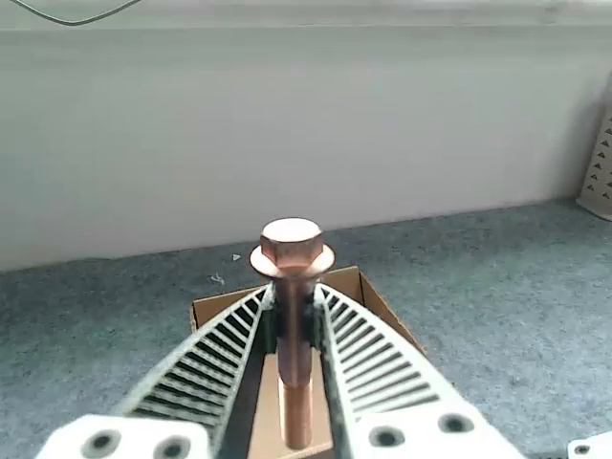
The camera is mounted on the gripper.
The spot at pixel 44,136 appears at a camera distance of 415 mm.
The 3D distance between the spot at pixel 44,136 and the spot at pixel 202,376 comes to 412 mm.
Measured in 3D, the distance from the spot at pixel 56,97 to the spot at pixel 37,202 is 112 mm.
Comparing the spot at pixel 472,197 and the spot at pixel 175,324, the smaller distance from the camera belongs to the spot at pixel 175,324.
